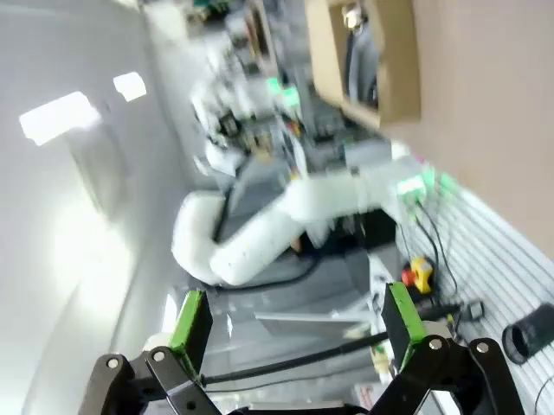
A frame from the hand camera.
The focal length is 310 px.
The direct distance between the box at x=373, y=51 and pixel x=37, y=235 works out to 2.23 metres.
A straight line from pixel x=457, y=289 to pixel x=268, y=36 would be 1.91 metres long.
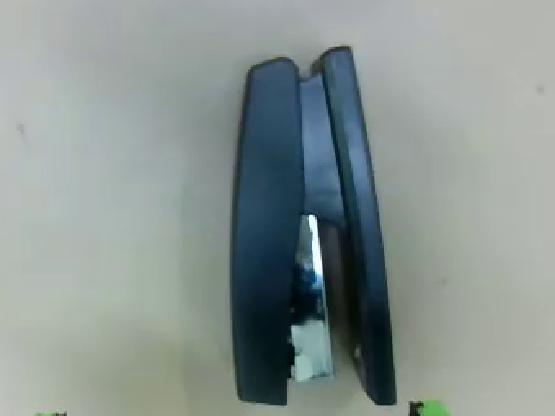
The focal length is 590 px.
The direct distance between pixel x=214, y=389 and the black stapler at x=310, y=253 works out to 0.07 metres.
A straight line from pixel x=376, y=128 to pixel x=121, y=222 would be 0.10 metres long.
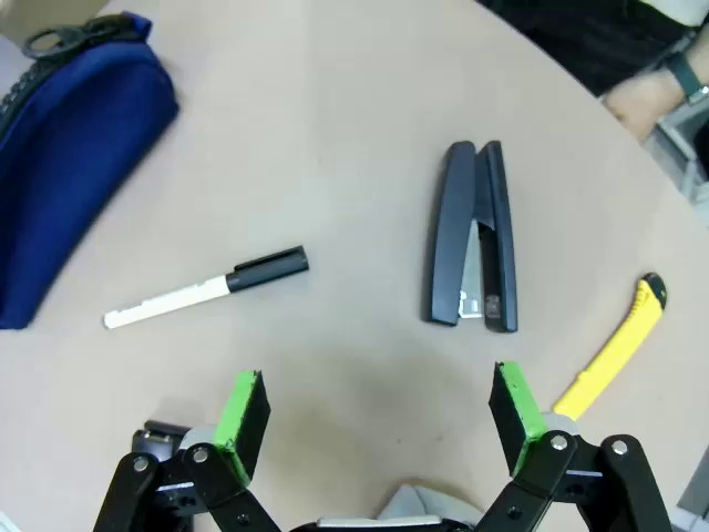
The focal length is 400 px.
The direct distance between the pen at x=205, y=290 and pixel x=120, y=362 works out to 0.08 metres.
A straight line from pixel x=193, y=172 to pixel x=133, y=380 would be 0.14 metres long.
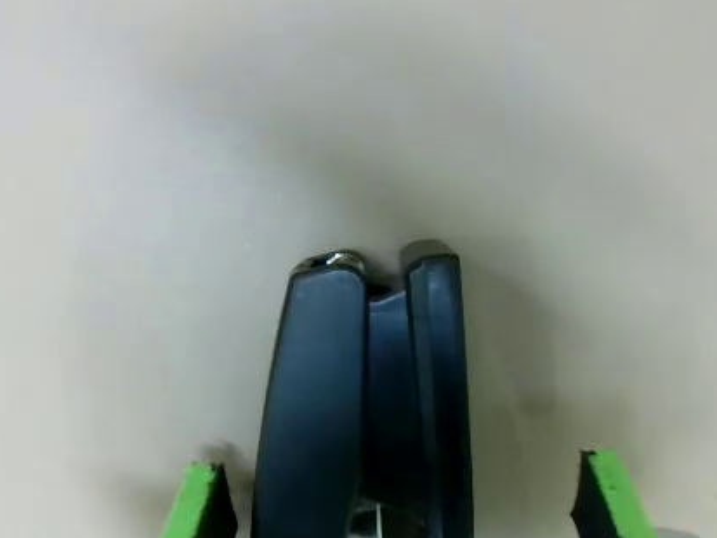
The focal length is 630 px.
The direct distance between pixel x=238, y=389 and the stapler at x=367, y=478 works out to 0.04 metres.
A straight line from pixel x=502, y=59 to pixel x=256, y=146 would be 0.06 metres long.
